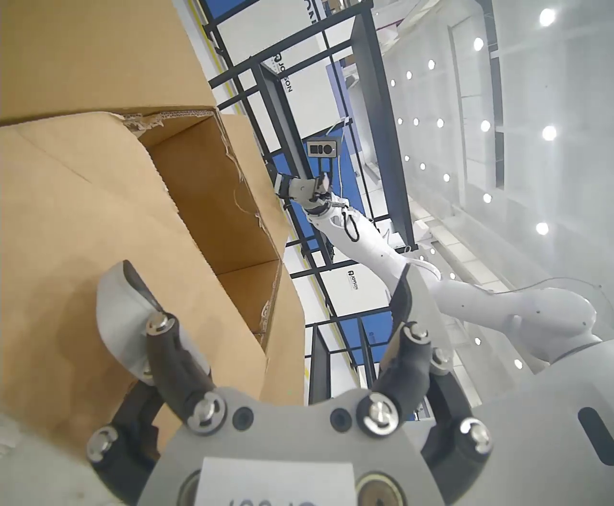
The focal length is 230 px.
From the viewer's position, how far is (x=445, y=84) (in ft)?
13.75

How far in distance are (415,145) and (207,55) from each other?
486.1 cm

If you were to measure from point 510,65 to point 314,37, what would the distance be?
11.522 ft

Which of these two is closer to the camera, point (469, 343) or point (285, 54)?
point (285, 54)

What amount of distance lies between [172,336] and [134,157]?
0.376 feet

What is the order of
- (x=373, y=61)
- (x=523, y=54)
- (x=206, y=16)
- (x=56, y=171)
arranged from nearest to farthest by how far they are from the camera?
(x=56, y=171), (x=373, y=61), (x=206, y=16), (x=523, y=54)

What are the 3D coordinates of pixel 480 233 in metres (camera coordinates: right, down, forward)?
(3.934, -0.510, 4.662)

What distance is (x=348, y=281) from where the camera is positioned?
374.9cm

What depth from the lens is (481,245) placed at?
182.23 inches

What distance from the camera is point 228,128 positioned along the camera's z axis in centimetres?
29.4

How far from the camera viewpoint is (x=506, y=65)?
3272 mm

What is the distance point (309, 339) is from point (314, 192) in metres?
2.52

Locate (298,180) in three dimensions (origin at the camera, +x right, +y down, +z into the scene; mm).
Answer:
(9, -150, 449)

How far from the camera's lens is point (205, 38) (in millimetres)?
2223

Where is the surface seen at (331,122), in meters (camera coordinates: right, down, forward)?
(0.438, -1.567, 2.626)

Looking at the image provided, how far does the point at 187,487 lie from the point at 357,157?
3.14 m

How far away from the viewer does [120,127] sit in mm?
128

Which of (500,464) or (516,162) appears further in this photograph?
(516,162)

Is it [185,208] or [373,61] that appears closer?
[185,208]

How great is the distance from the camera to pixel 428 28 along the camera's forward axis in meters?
3.97

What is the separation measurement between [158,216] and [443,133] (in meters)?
6.09

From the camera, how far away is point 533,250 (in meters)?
4.05

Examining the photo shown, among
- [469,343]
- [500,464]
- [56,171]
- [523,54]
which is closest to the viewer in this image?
[56,171]
